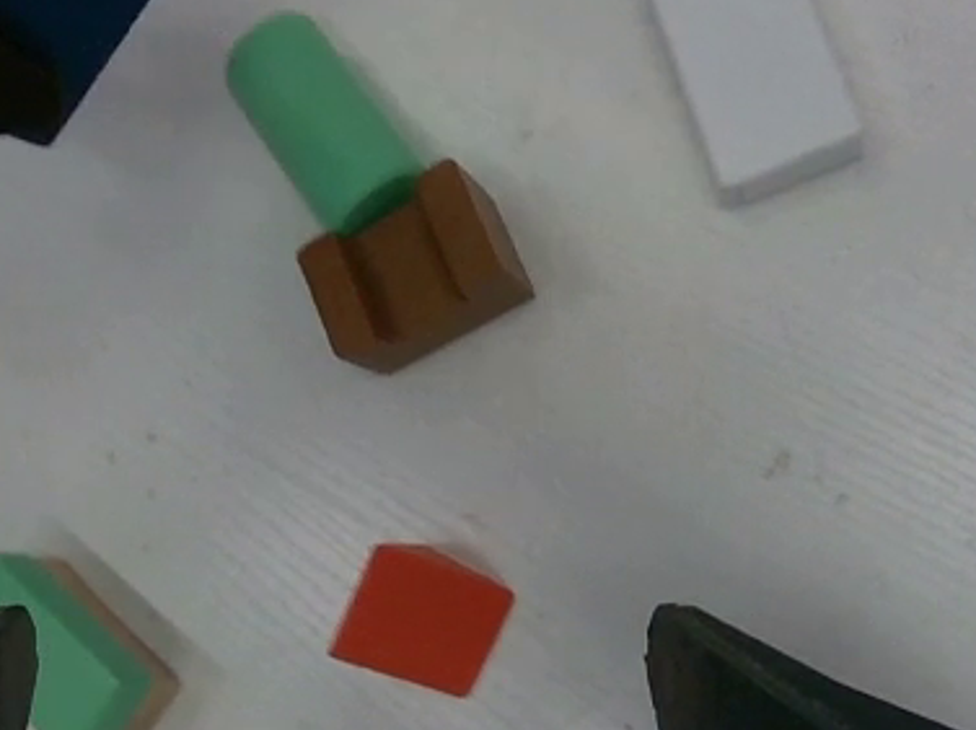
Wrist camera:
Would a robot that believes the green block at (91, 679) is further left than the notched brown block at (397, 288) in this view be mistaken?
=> No
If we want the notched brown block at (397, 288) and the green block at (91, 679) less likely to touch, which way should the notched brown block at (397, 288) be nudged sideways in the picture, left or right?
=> Right
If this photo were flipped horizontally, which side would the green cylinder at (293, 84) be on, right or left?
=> Right
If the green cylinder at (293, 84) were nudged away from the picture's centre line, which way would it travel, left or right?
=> Left
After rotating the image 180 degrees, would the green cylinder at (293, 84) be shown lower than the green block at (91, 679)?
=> Yes
